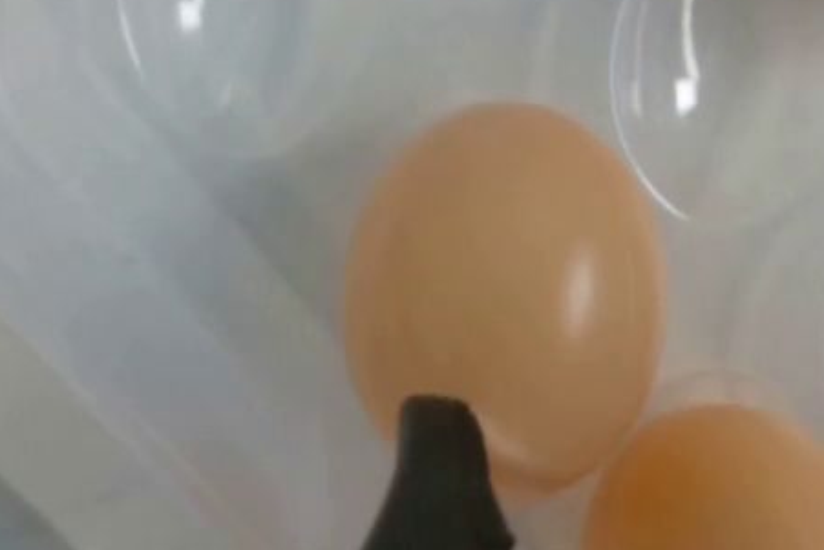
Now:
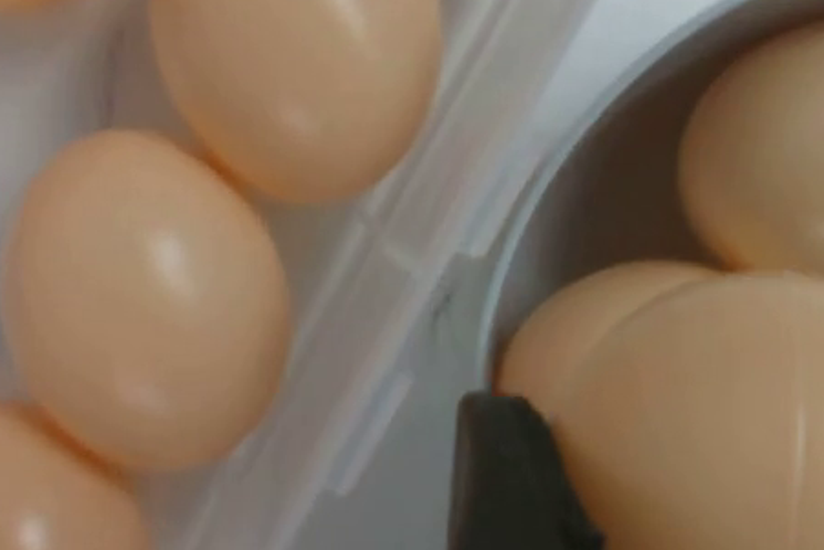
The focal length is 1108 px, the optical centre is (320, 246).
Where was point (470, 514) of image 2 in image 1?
on the gripper
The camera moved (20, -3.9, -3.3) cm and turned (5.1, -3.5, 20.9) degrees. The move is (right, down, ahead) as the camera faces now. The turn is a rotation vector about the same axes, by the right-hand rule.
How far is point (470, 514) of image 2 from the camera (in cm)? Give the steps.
Same point in image 1: it moves with the camera, so can't triangulate
Depth ≈ 8.7 cm
